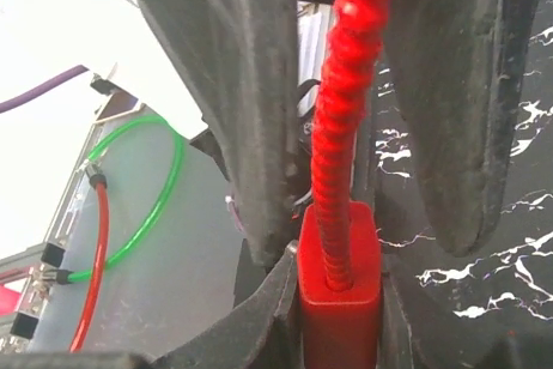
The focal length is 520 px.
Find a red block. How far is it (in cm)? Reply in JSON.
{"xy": [340, 315], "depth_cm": 11.0}
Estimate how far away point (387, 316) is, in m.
0.114
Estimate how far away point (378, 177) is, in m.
0.496
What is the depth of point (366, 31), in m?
0.068
